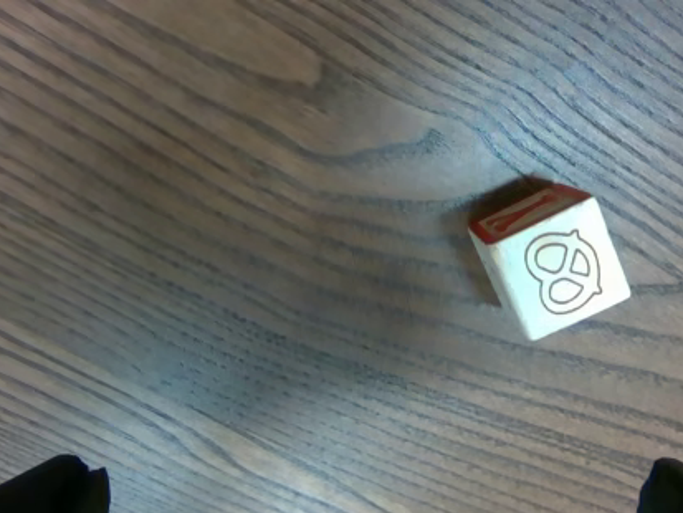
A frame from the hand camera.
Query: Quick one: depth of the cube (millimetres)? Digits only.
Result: 139
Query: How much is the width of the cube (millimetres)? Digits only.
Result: 31
